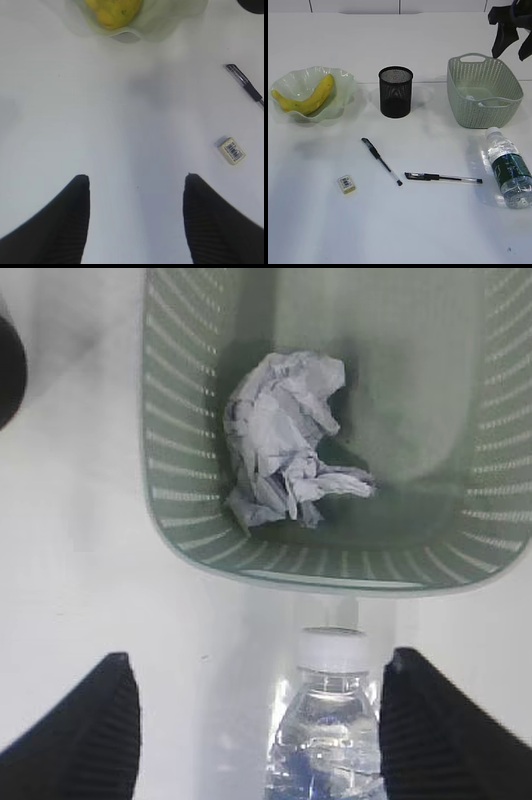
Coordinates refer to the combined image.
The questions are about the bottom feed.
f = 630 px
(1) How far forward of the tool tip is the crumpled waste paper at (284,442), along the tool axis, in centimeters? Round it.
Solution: 17 cm
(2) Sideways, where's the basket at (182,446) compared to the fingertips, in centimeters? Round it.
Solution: left: 3 cm
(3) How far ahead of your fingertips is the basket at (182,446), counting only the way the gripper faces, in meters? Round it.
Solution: 0.17 m
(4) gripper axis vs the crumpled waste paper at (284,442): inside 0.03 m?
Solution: yes
